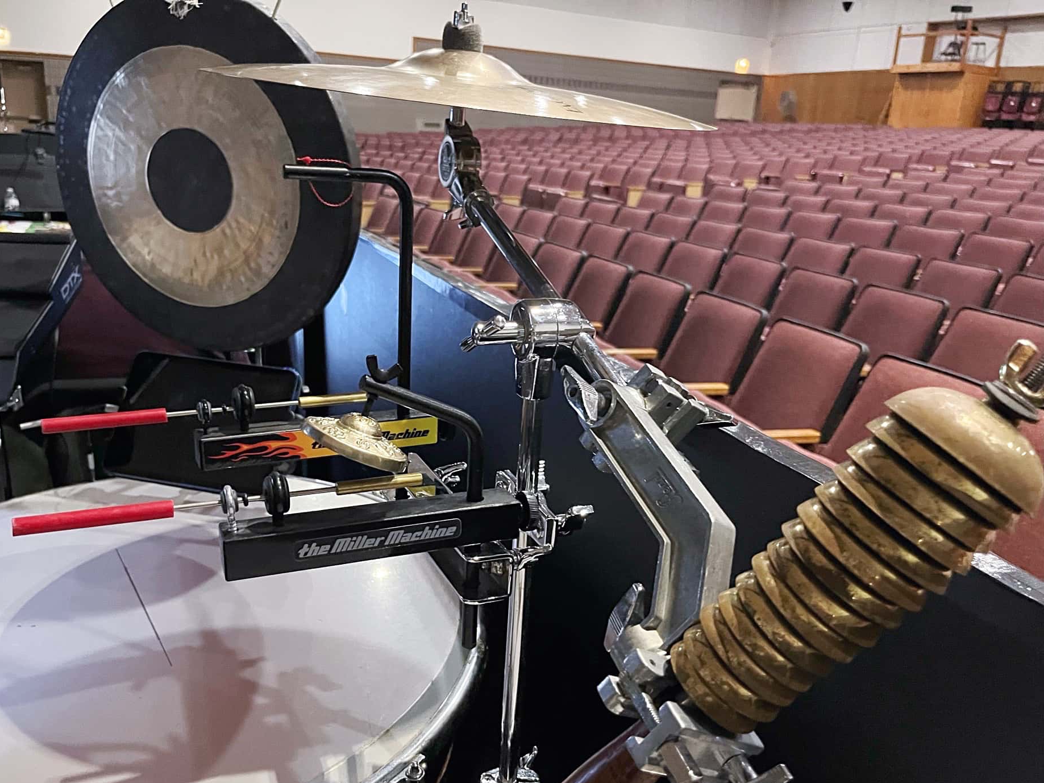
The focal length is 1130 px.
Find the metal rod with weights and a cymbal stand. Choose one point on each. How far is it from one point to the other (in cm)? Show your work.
Metal rod with weights: at (167, 415), depth ≈ 113.0 cm
Cymbal stand: at (612, 439), depth ≈ 78.6 cm
Difference across the image ≈ 40.0 cm
Depth difference = 113.0 - 78.6 = 34.4 cm
Total distance = √(difference across the image² + depth difference²) = √(40.0² + 34.4²) = 52.8 cm
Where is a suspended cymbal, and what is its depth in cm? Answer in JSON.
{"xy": [464, 87], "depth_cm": 98.2}
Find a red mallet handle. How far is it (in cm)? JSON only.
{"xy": [93, 517], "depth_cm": 90.8}
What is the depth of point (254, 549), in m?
0.88
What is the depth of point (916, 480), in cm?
56.5
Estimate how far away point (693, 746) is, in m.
0.64
